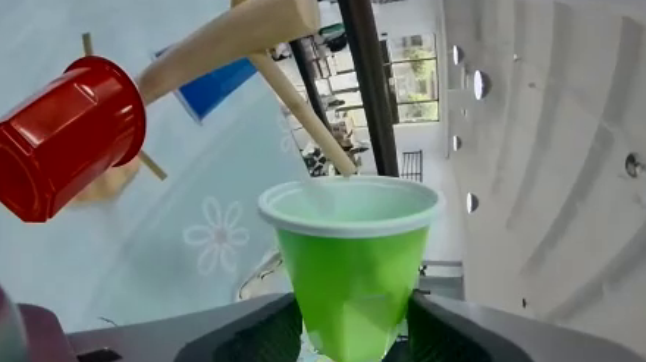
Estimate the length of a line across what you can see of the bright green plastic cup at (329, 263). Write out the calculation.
Actual size ≈ 8.6 cm
Endpoints: (307, 329), (359, 175)
Size in pixels = √((359 − 307)² + (329 − 175)²) = 163 px
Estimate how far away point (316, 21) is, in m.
0.075
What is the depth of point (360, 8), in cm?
49.1
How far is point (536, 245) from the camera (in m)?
3.947
